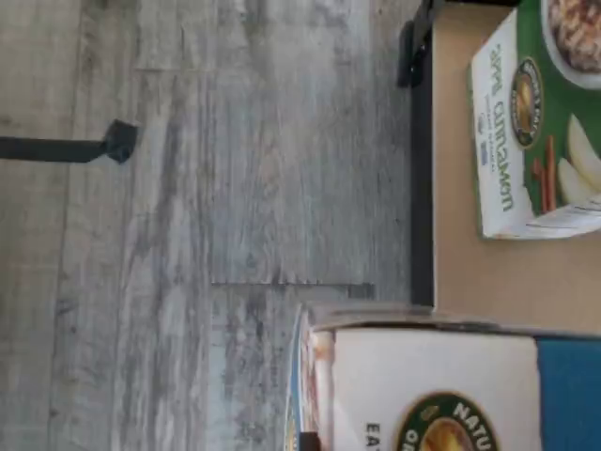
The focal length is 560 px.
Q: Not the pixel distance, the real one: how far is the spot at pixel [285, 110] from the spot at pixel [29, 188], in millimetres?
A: 217 millimetres.
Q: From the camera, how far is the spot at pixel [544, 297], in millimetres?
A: 383 millimetres.
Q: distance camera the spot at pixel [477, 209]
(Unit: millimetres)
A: 388 millimetres.
